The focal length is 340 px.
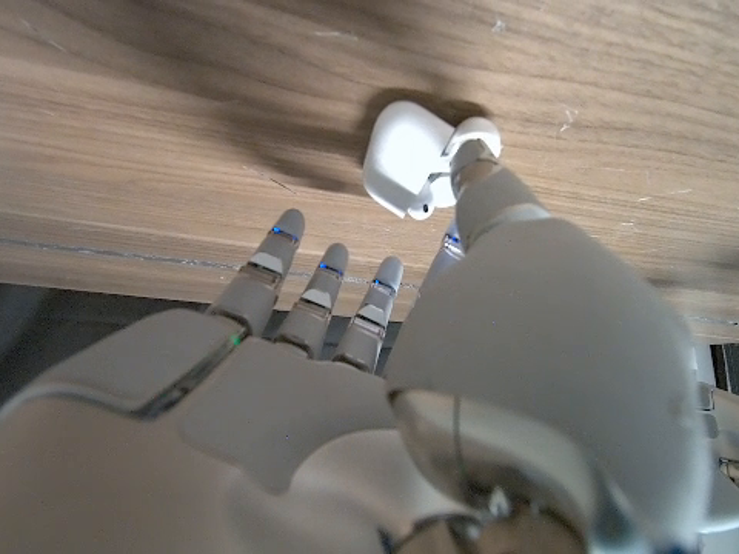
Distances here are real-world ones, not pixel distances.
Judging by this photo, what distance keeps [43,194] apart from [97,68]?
166 mm

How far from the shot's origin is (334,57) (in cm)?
13.0

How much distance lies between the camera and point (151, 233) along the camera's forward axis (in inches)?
11.96

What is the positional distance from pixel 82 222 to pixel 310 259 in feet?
0.63

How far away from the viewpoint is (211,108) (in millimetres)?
158

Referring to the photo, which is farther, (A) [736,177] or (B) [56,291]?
(B) [56,291]

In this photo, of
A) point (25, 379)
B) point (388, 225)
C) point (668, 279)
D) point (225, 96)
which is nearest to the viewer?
point (225, 96)

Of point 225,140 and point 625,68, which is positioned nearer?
point 625,68

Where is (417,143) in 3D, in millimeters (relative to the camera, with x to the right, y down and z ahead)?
(21, -52, 148)

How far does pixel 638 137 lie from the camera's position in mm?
159

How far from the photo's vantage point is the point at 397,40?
122 mm

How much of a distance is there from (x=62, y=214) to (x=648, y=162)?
0.40 m

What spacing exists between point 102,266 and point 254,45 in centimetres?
40.5

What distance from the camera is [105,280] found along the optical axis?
1.565ft

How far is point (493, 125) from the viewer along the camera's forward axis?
148 millimetres

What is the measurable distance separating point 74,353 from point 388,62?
28.22 inches

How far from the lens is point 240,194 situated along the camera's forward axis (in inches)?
9.10

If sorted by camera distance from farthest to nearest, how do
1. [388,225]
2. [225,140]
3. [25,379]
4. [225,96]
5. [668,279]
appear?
1. [25,379]
2. [668,279]
3. [388,225]
4. [225,140]
5. [225,96]

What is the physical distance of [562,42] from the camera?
0.391 ft

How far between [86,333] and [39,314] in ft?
0.26

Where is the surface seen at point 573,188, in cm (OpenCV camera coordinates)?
(11.9, -4.7, 20.2)

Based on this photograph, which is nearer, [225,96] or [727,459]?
[225,96]

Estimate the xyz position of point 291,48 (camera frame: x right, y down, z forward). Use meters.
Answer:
(-0.028, -0.077, 0.127)
